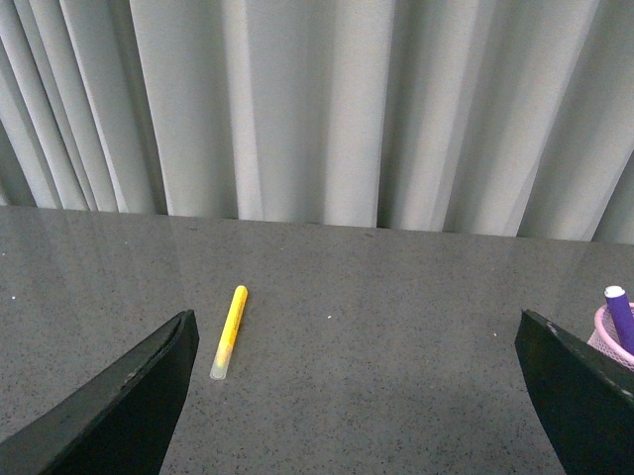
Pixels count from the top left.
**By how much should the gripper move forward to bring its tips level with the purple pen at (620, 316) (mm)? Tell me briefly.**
Estimated 182 mm.

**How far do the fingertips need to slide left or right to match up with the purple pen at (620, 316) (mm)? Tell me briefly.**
252 mm to the right, roughly.

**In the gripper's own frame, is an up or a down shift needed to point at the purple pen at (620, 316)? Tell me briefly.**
It's down in the gripper's frame.

